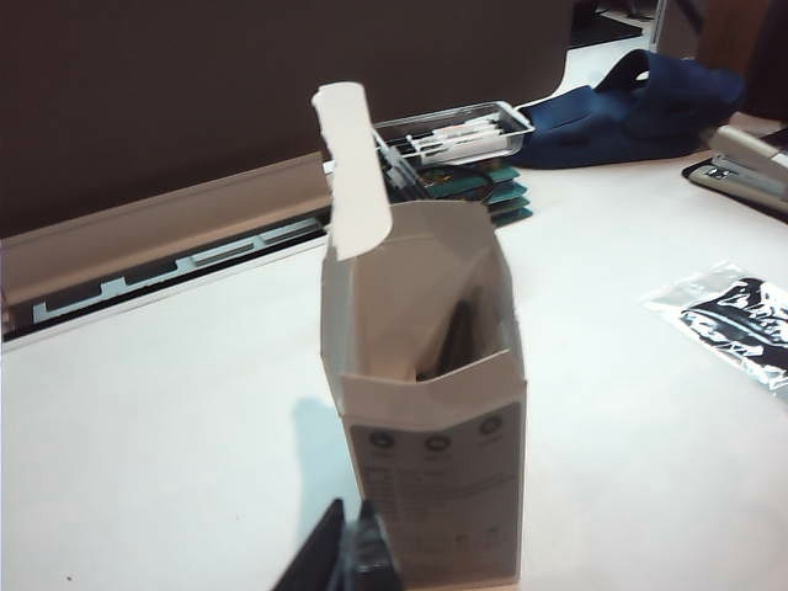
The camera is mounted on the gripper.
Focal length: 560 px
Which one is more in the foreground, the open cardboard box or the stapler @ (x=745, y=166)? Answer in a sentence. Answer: It's the open cardboard box.
